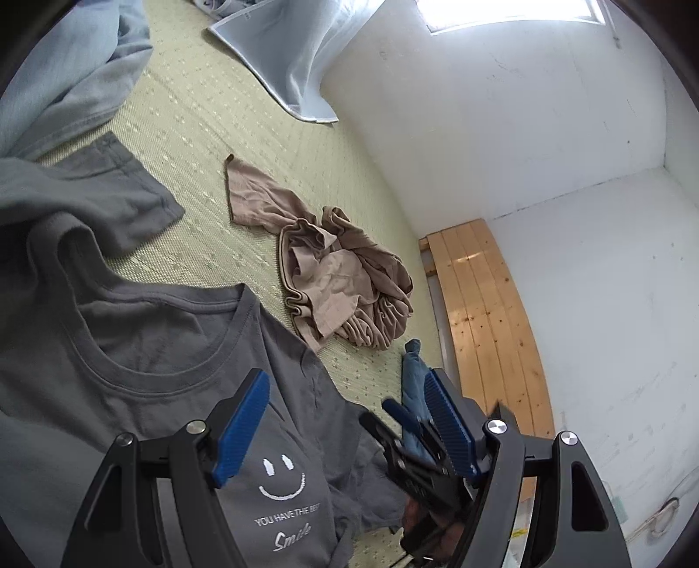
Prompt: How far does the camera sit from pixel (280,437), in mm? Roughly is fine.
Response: 227

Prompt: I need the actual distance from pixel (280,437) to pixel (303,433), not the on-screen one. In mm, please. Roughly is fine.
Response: 47

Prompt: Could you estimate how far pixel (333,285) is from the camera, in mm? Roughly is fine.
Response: 404

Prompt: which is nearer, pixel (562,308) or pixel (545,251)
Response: pixel (562,308)

